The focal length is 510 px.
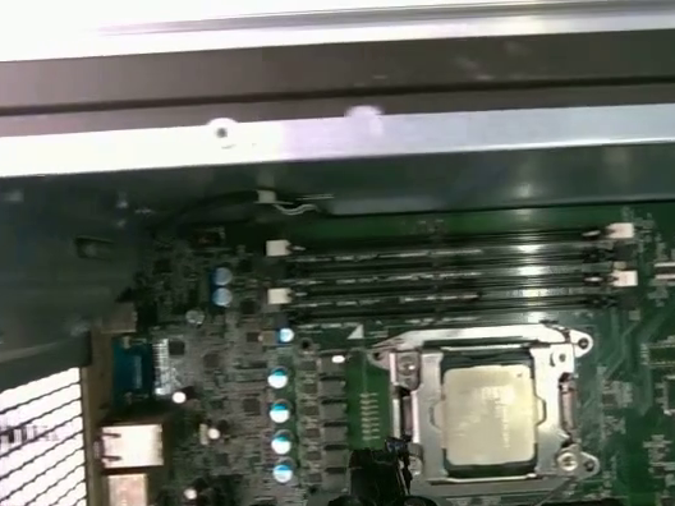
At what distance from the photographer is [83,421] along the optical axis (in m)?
0.194

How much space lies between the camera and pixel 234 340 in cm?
23.2

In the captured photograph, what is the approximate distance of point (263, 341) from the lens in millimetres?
229

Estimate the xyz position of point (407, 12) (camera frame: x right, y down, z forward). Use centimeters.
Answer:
(3.5, -12.1, 25.7)

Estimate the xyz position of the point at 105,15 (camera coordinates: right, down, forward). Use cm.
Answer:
(-11.4, -11.7, 25.3)

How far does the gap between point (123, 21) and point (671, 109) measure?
25.1cm

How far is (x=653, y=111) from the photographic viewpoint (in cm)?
8.3

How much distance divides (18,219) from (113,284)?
59mm

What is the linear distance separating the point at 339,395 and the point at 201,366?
65 millimetres

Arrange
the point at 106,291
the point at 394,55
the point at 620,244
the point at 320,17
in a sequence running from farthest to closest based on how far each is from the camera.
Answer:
the point at 320,17 > the point at 620,244 > the point at 106,291 > the point at 394,55

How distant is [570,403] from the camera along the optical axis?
22.4 cm

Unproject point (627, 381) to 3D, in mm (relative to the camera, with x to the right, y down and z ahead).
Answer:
(135, 60, 230)

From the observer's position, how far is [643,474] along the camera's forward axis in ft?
0.747

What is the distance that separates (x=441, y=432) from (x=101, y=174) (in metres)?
0.187

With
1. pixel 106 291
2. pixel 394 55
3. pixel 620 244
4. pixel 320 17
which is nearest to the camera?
pixel 394 55

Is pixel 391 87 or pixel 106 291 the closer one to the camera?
pixel 391 87

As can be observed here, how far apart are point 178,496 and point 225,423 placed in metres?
0.039

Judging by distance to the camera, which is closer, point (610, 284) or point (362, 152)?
point (362, 152)

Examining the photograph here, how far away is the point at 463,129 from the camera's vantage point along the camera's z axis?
8.3 centimetres

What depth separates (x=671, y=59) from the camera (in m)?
0.082

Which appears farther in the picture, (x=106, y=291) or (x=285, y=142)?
(x=106, y=291)

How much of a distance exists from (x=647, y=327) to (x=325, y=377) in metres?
0.152

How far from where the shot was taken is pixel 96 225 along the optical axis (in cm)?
15.4
